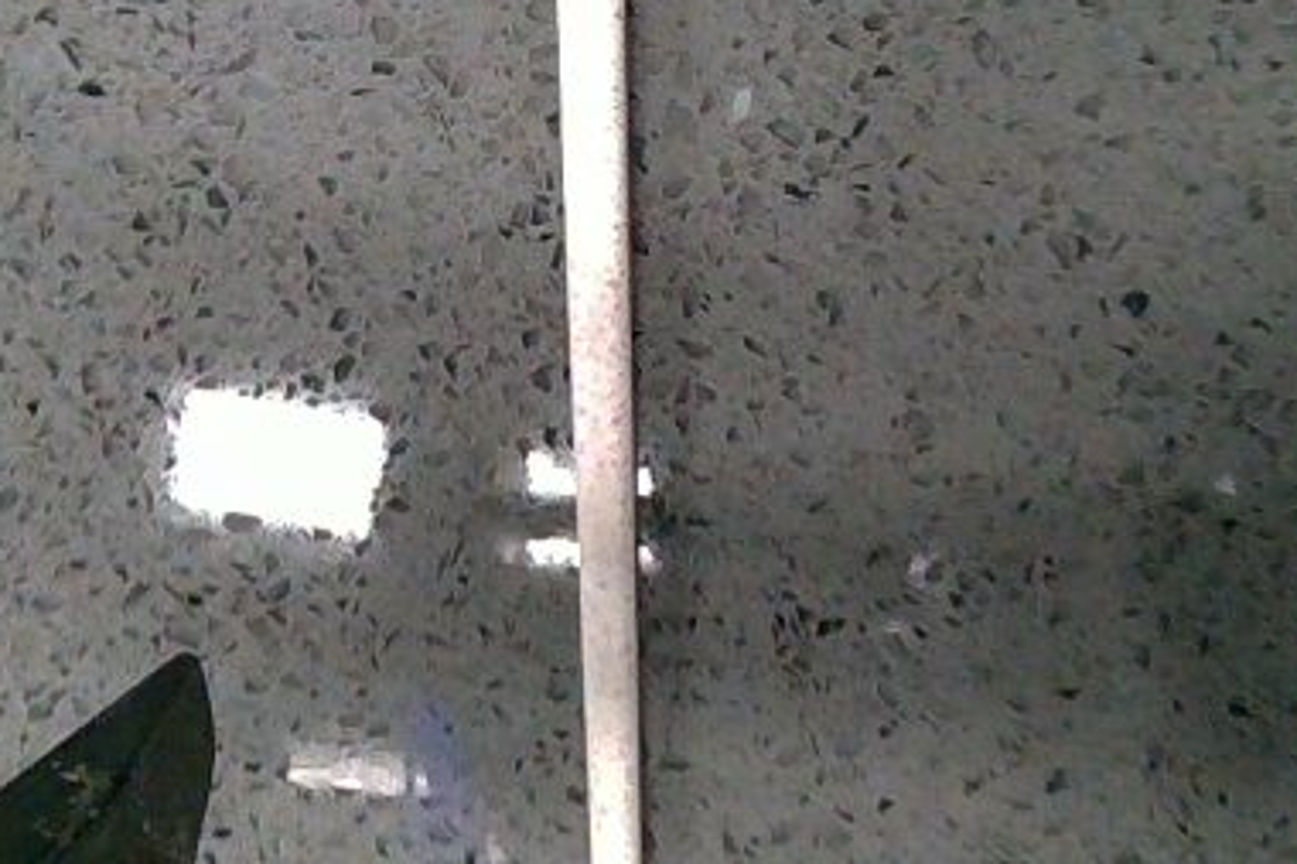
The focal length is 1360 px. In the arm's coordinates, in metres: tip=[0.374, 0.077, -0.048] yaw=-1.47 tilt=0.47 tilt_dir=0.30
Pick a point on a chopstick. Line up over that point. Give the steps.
Chopstick: at (595, 377)
Where the gripper would land: (749, 568)
Error right in the picture ~ -0.017 m
Error up in the picture ~ 0.021 m
Picture right, in the arm's axes = (cos(yaw), sin(yaw)) = (cos(-1.47), sin(-1.47)) = (0.101, -0.995)
Picture up, in the arm's axes = (-sin(yaw), cos(yaw)) = (0.995, 0.101)
Move = error right * picture right + error up * picture up = -0.017 * (0.101, -0.995) + 0.021 * (0.995, 0.101) = (0.019, 0.019) m
Target = tip + move = (0.374, 0.077) + (0.019, 0.019) = (0.393, 0.096) m
Length of the move = sqrt(0.019**2 + 0.019**2) = 0.027 m
Lined up already (within 0.02 m)? 0.027 >= 0.02, so no
